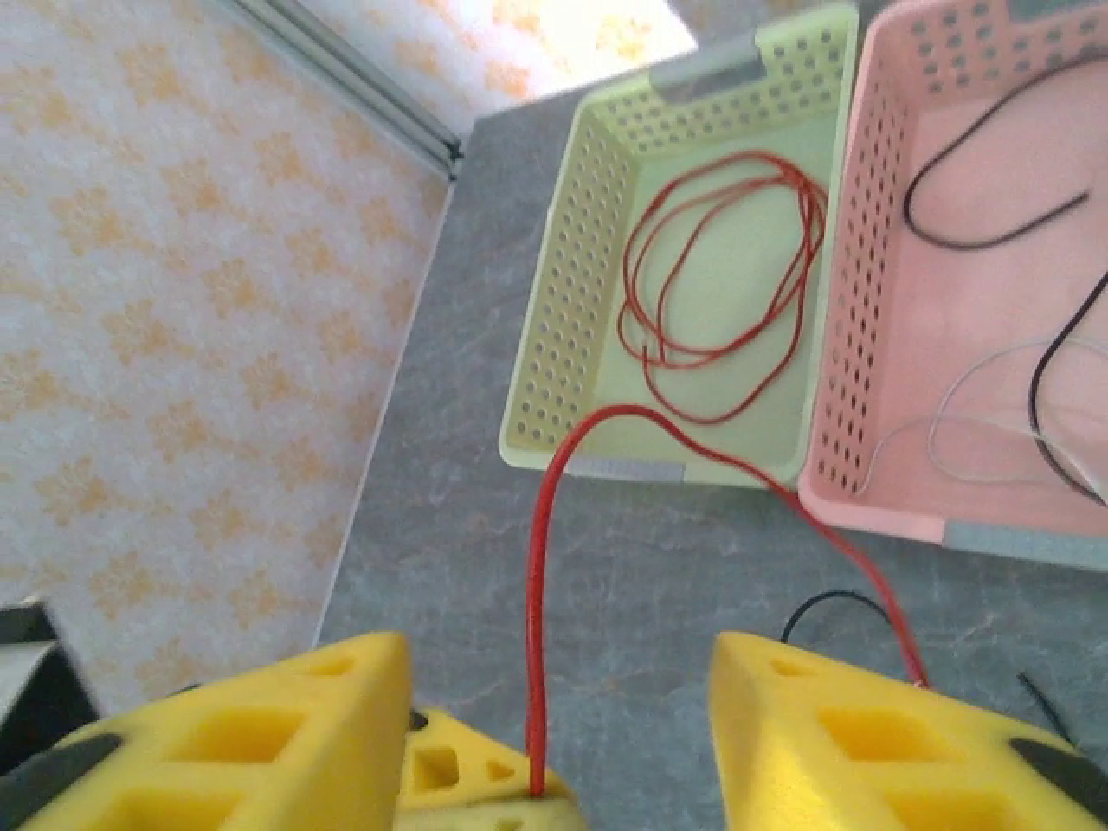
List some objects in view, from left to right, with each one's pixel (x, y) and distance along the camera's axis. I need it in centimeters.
- green plastic basket: [783, 89], 45.8 cm
- pink plastic basket: [908, 315], 39.7 cm

